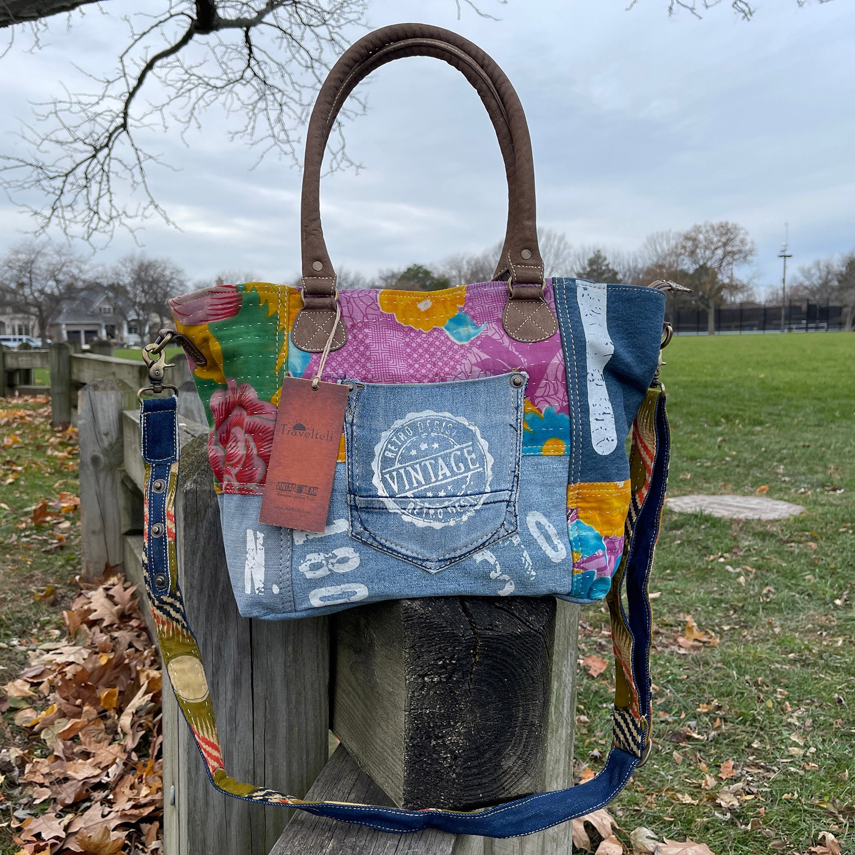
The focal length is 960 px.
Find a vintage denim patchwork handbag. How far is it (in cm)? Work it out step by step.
Location: (428, 449)
Opposite edges: (392, 30), (464, 832)
Apparent size = √((464 − 392)² + (832 − 30)²) = 805 px
Actual size ≈ 66.0 cm
Distance from the camera = focal length × actual size ÷ apparent size = 960 × 66.0 ÷ 805 = 78.7 cm
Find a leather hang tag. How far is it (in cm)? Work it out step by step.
Location: (304, 454)
Opposite edges: (290, 527), (318, 384)
Apparent size = √((318 − 290)² + (527 − 384)²) = 146 px
Actual size ≈ 11.6 cm
Distance from the camera = focal length × actual size ÷ apparent size = 960 × 11.6 ÷ 146 = 76.3 cm
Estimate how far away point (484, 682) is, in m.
0.78
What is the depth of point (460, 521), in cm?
77.0
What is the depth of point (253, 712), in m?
0.90
